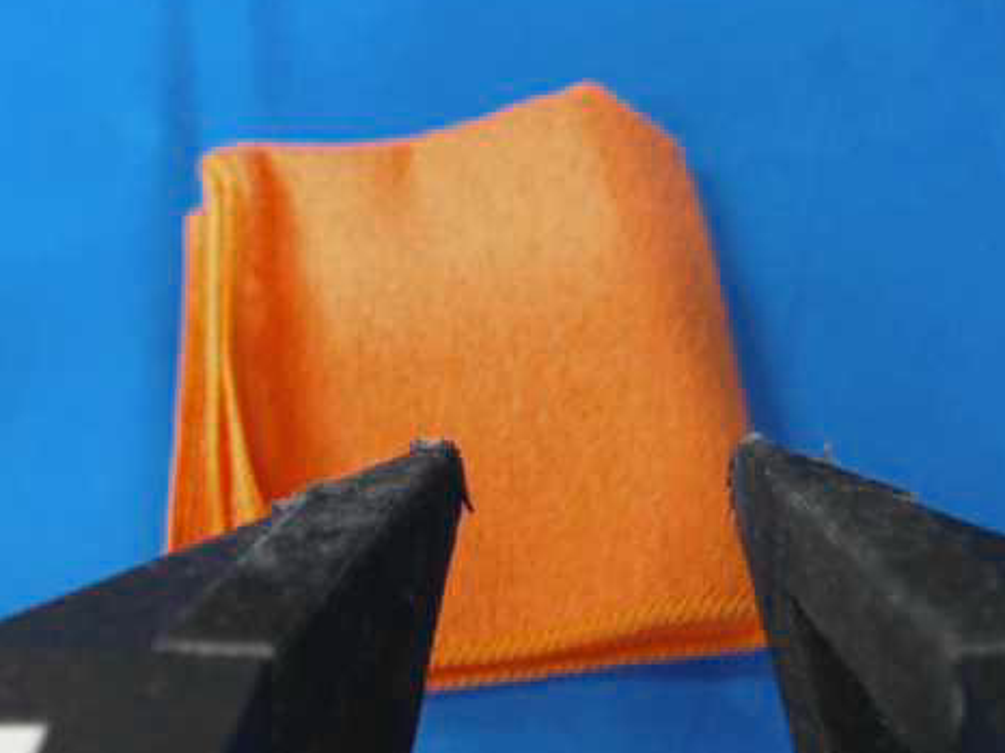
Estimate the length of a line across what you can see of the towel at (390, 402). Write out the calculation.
Physical size ≈ 14.5 cm
Edge pixels: (174, 432), (732, 357)
Size in pixels = √((732 - 174)² + (432 - 357)²) = 563 px
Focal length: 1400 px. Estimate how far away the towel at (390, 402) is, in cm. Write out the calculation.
Depth = focal length · physical size / size in pixels = 1400 · 14.5 / 563 = 36.1 cm
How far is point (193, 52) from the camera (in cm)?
44.1
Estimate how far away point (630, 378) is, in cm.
35.2
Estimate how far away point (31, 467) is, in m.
0.363
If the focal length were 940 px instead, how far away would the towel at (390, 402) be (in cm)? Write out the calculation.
Depth = focal length · physical size / size in pixels = 940 · 14.5 / 563 = 24.2 cm
